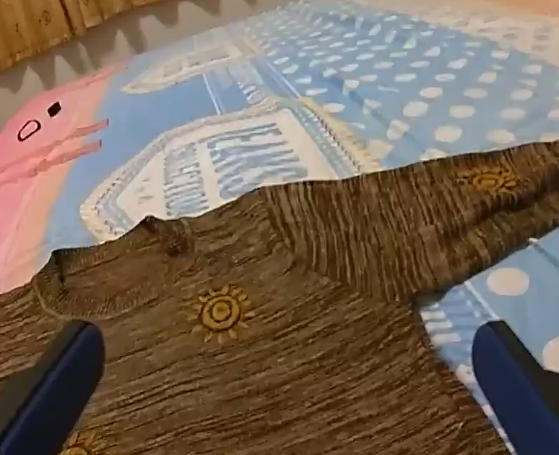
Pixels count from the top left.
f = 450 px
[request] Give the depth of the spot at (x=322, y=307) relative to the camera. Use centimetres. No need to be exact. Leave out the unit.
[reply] 28
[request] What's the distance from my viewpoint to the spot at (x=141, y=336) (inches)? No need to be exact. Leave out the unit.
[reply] 12
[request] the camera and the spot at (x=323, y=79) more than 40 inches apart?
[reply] no
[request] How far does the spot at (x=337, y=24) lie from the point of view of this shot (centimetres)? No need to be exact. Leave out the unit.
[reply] 89
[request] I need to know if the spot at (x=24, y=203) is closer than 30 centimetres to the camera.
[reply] no
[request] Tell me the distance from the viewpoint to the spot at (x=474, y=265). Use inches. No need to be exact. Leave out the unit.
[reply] 11
